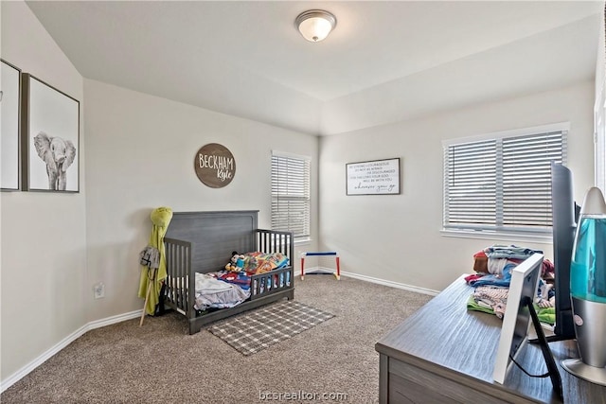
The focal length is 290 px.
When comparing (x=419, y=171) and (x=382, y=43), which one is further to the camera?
(x=419, y=171)

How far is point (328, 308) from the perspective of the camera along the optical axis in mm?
3219

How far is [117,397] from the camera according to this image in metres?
1.78

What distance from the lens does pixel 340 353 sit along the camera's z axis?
7.51 feet

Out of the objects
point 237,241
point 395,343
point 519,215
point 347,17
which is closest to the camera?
point 395,343

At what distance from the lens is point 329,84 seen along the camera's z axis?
3457 mm

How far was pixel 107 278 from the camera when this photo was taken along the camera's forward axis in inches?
111

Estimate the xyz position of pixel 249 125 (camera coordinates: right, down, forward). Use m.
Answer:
(-0.74, -1.06, 4.02)

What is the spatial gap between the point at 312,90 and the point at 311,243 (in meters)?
2.44

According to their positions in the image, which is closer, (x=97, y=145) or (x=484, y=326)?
(x=484, y=326)

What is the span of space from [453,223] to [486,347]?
2.85 m

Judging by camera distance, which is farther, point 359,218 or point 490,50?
point 359,218

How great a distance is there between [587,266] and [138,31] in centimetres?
306

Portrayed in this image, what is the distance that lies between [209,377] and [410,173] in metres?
3.23

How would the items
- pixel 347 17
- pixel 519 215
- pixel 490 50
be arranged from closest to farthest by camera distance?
pixel 347 17 < pixel 490 50 < pixel 519 215

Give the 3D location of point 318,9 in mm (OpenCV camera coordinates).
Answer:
(114, -1402, 2111)

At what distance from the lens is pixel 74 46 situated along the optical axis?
2.36 meters

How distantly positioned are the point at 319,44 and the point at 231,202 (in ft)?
7.12

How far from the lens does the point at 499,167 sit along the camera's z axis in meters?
3.21

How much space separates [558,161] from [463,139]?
2.96ft

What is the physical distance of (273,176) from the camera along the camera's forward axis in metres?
4.36

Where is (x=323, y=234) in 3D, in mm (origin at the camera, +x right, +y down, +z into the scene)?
(346, 547, 4922)

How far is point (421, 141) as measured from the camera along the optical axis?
3766 millimetres
